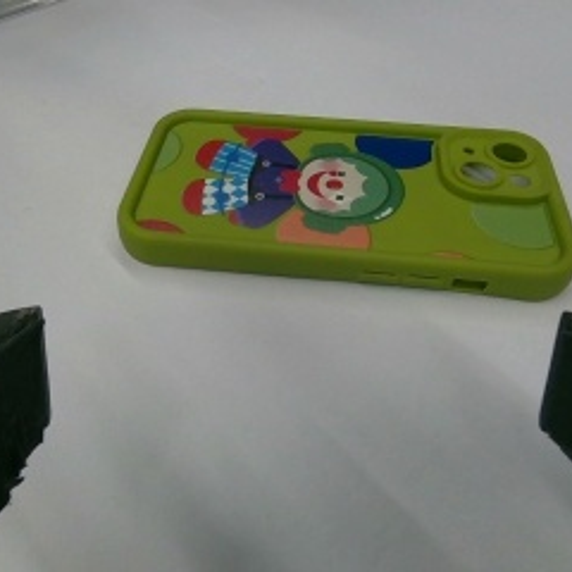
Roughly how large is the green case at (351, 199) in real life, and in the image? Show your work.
Real size ≈ 15.0 cm
Edges: (132, 179), (571, 220)
Apparent size = √((571 − 132)² + (220 − 179)²) = 441 px
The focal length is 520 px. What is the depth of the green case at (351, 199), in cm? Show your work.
Depth = focal length × real size / apparent size = 520 × 15.0 / 441 = 17.7 cm
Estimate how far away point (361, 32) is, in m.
0.28
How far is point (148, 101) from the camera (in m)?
0.24
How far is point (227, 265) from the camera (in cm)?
17.4
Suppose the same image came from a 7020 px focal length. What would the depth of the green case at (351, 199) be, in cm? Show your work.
Depth = focal length × real size / apparent size = 7020 × 15.0 / 441 = 238.8 cm
